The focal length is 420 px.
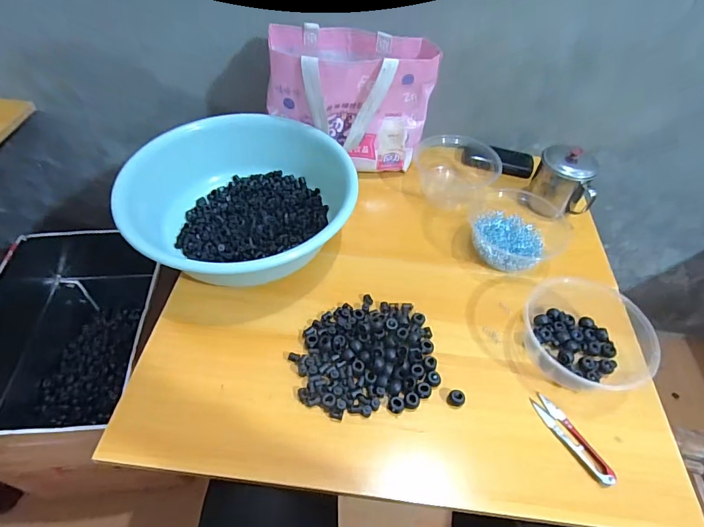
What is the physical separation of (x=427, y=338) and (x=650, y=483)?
26.2 centimetres

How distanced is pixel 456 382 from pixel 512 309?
142mm

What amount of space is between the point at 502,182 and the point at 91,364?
86.8 cm

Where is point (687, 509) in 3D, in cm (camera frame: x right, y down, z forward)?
(32.7, 24.1, 40.6)

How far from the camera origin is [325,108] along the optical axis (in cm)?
60.5

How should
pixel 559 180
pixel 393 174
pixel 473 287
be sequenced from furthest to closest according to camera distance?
pixel 393 174 > pixel 559 180 > pixel 473 287

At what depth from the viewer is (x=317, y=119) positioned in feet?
2.016

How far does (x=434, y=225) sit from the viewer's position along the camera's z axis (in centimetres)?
64.3

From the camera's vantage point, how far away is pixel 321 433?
43.9 centimetres

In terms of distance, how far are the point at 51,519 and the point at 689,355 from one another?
149.5cm

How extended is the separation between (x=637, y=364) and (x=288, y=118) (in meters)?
0.569

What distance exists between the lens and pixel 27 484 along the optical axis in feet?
2.672

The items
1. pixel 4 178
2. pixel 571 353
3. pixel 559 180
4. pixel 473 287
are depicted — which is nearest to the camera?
pixel 571 353

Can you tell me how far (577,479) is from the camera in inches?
16.57

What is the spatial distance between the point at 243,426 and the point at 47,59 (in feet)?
2.412

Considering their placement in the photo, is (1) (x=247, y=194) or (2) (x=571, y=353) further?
(1) (x=247, y=194)

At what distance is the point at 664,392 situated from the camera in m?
1.039

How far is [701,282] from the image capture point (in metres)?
0.961

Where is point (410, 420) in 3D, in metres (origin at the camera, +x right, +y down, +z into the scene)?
(0.063, 0.169, 0.448)

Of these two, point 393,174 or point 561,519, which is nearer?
point 561,519

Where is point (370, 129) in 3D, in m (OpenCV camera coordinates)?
(0.029, -0.208, 0.645)

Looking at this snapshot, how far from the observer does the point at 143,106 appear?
782 mm

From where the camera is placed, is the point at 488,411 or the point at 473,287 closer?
the point at 488,411
